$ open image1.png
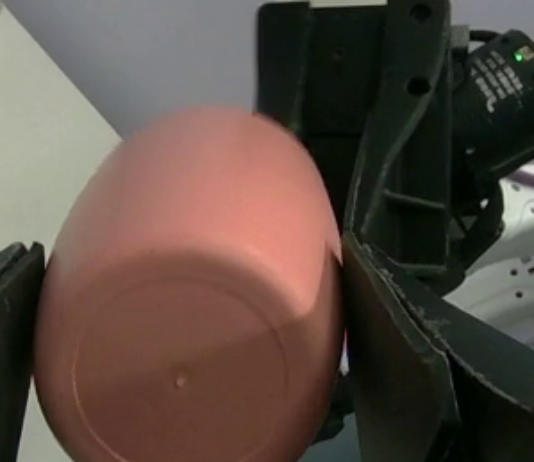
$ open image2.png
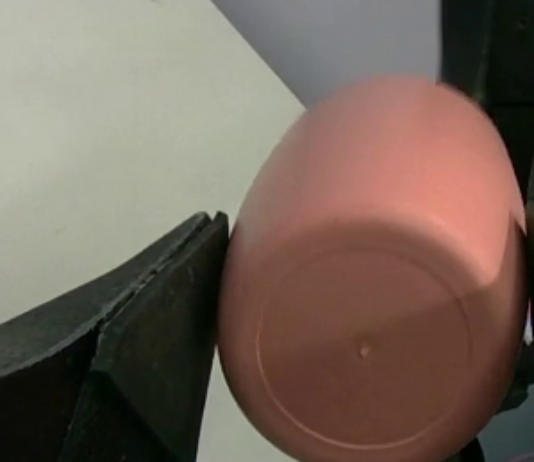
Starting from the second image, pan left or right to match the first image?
right
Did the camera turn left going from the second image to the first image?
no
